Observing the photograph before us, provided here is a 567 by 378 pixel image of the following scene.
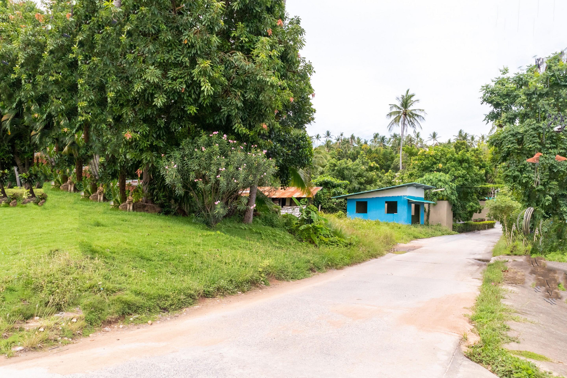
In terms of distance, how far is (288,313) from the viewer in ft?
20.6

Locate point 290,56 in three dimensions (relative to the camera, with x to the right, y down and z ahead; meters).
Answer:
(0.21, -4.24, 12.27)

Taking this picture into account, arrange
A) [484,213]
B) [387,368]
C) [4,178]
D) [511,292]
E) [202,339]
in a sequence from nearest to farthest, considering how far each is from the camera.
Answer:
1. [387,368]
2. [202,339]
3. [511,292]
4. [4,178]
5. [484,213]

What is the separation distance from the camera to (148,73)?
32.1 ft

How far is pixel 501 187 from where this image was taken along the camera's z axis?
32.3 m

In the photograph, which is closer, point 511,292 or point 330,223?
point 511,292

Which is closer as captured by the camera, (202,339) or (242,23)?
(202,339)

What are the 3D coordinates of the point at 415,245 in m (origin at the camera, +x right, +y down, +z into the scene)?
(6.84, 2.89, 19.84)

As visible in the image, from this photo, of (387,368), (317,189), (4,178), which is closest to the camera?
(387,368)

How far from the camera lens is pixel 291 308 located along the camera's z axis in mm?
6574

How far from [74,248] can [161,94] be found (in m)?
4.54

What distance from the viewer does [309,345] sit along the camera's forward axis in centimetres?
480

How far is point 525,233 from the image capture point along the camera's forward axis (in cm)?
1572

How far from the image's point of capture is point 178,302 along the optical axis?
254 inches

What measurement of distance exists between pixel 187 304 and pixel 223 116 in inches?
238

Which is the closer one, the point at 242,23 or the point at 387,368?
the point at 387,368

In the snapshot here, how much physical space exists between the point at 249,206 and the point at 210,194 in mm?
2188

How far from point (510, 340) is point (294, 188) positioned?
85.3 feet

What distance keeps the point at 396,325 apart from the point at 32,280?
217 inches

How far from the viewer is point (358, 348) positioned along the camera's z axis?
475 cm

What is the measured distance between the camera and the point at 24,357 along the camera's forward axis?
170 inches

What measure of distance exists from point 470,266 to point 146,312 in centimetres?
1051

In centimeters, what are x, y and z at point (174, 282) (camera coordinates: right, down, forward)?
(-196, 169, 694)
